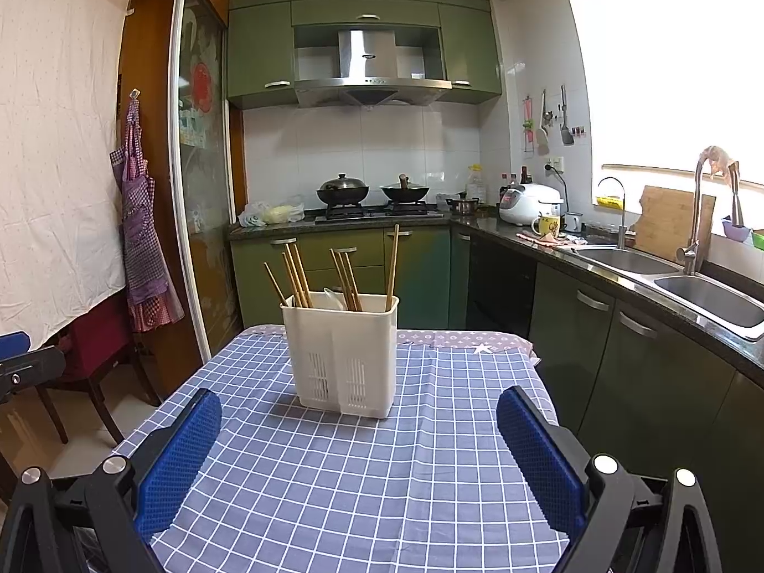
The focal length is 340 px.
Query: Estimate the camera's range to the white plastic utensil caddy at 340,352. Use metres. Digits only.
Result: 0.418
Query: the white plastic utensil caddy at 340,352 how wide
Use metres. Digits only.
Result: 0.139
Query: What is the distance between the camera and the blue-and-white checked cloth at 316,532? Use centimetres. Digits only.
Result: 27.4
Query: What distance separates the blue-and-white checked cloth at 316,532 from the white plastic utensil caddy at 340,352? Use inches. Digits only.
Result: 8.5
